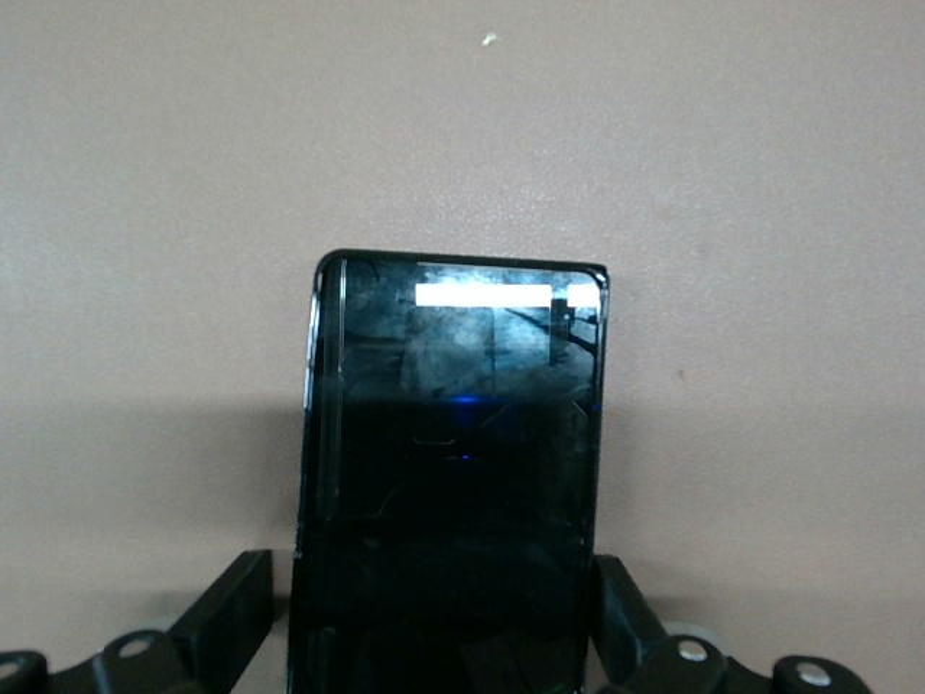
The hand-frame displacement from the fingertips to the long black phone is 0.8 cm to the right, 3.7 cm up and 3.3 cm back.
